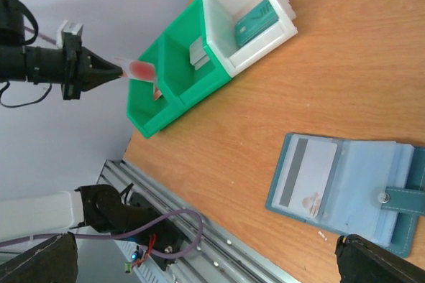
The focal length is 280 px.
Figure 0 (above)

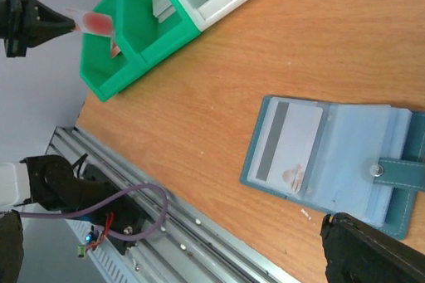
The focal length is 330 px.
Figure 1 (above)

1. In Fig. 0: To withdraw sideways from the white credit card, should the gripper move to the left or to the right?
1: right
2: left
2
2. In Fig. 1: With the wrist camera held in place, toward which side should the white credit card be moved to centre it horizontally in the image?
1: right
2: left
2
